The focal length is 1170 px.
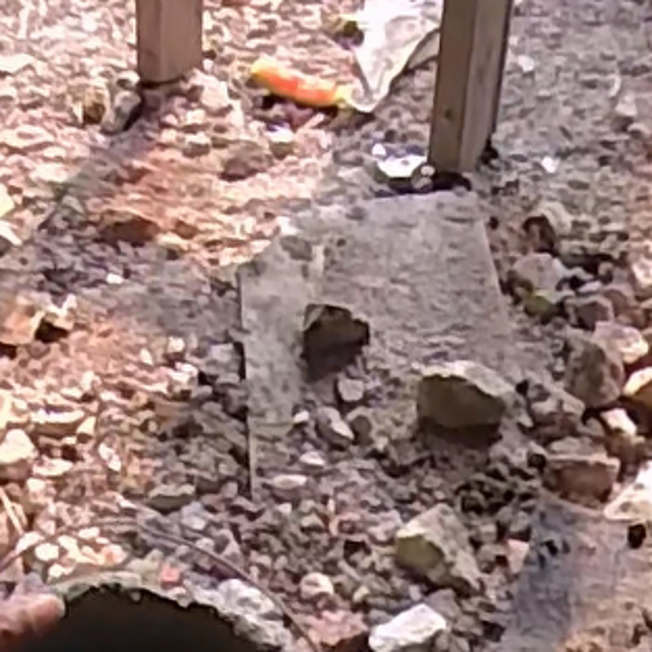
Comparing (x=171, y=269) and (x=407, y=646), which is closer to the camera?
(x=407, y=646)

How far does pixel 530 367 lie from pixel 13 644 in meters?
0.51

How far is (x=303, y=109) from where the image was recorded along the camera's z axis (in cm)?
113.8

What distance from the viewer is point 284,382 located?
896mm

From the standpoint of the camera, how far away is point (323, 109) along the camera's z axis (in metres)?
1.13

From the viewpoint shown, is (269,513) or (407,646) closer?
(407,646)

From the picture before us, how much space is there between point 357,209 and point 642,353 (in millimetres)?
271

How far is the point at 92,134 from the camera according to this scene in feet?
3.79

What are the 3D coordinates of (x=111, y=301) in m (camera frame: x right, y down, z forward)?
(-0.175, -0.020, 0.953)

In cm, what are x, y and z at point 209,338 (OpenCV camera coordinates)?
(-9.1, 1.0, 90.9)

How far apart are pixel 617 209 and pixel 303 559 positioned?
41.4 centimetres

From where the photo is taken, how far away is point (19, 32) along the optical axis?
126.9 centimetres

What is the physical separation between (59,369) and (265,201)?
0.25 m

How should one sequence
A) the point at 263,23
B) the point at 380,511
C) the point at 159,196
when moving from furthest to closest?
the point at 263,23 → the point at 159,196 → the point at 380,511

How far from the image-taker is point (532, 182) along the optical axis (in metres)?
1.03

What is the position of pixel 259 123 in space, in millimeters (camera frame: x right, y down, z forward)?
(-65, -196, 1136)

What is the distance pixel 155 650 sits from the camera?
21.79 inches

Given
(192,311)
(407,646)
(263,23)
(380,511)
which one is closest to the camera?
(407,646)

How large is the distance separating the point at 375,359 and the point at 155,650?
395 millimetres

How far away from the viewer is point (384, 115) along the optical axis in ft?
3.63

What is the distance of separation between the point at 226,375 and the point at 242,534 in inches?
5.04

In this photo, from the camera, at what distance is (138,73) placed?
1.19m

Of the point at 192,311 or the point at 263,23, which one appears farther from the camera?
the point at 263,23
